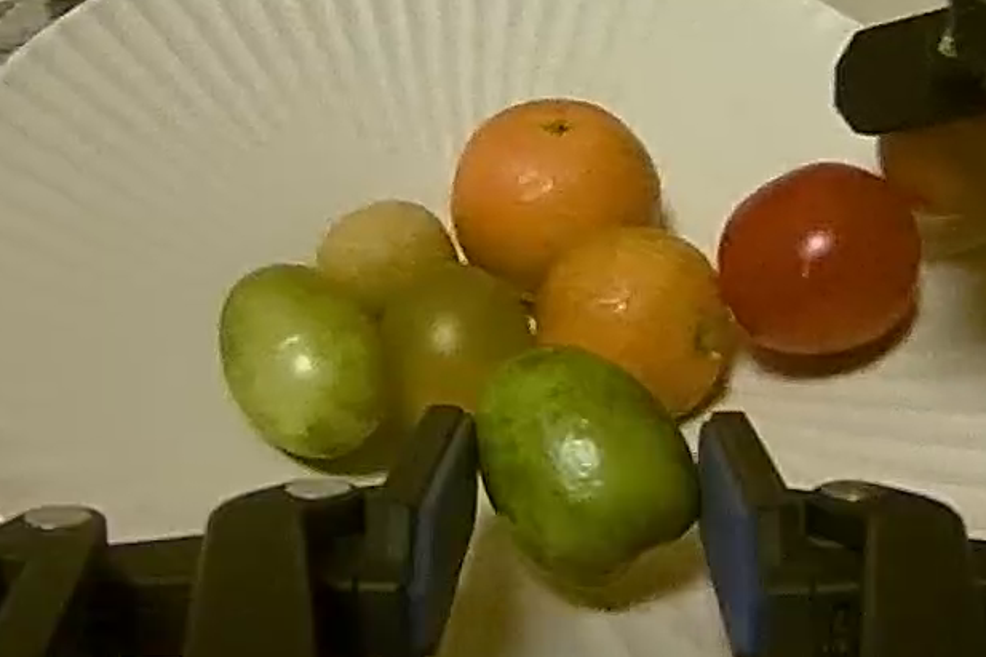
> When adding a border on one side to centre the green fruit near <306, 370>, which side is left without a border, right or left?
right
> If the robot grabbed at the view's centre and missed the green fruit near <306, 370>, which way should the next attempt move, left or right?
left
